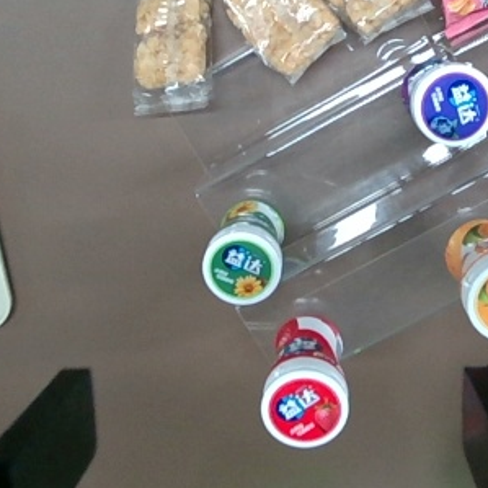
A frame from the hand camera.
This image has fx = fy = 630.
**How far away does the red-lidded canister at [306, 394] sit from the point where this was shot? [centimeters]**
38.6 cm

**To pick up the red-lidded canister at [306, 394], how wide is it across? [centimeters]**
5.1 cm

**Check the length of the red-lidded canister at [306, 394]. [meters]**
0.091 m

